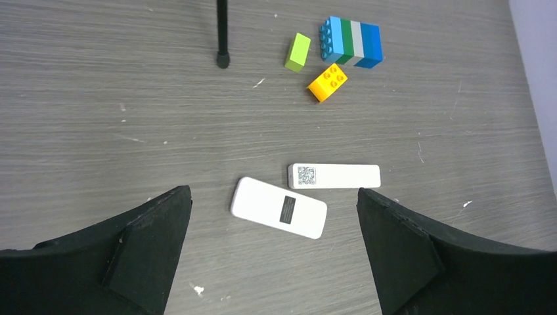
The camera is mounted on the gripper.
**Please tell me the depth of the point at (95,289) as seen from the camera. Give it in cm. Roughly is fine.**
7 cm from the camera.

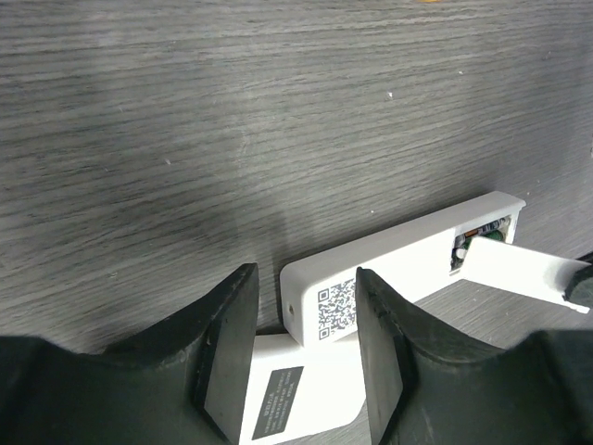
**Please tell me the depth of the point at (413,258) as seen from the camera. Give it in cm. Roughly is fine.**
18 cm from the camera.

